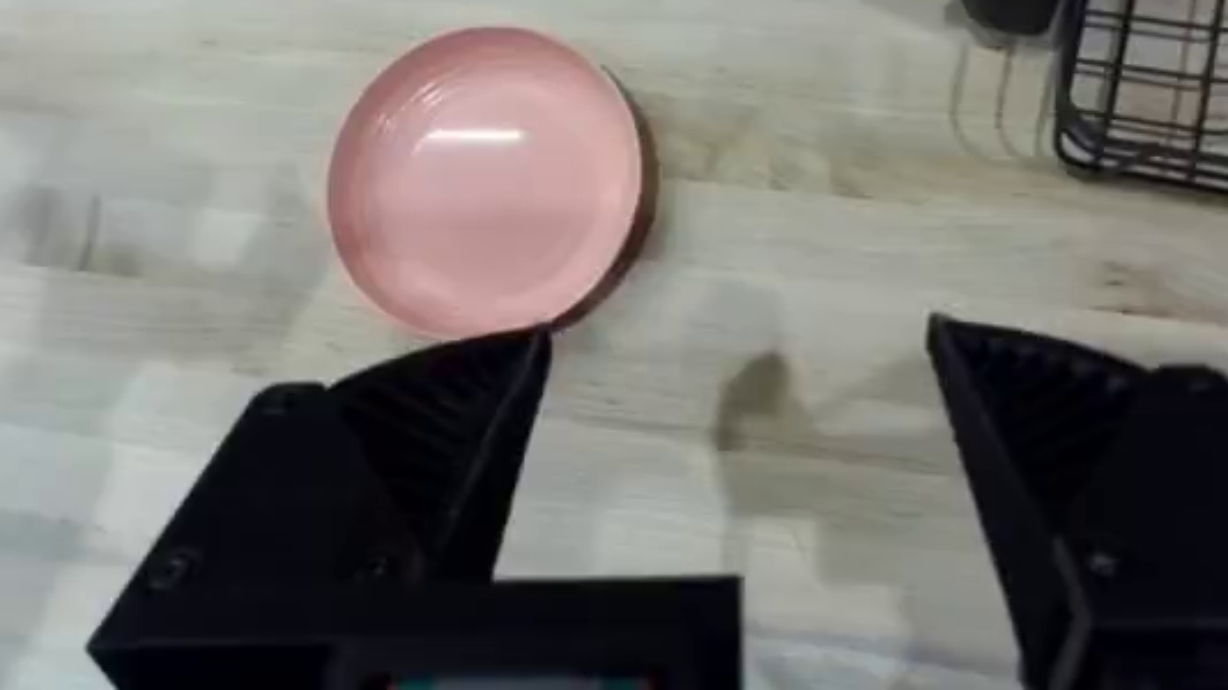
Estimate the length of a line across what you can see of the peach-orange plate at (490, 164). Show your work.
Real span ≈ 18.2 cm
Edge pixels: (329, 203), (650, 156)
Span in pixels = √((650 − 329)² + (203 − 156)²) = 324 px
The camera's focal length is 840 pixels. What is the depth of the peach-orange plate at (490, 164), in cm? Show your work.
Depth = focal length × real span ÷ span in pixels = 840 × 18.2 ÷ 324 = 47.2 cm
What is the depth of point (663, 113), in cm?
46.8
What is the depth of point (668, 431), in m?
0.438
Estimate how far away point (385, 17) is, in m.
0.498
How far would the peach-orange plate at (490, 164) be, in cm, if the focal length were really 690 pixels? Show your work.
Depth = focal length × real span ÷ span in pixels = 690 × 18.2 ÷ 324 = 38.8 cm
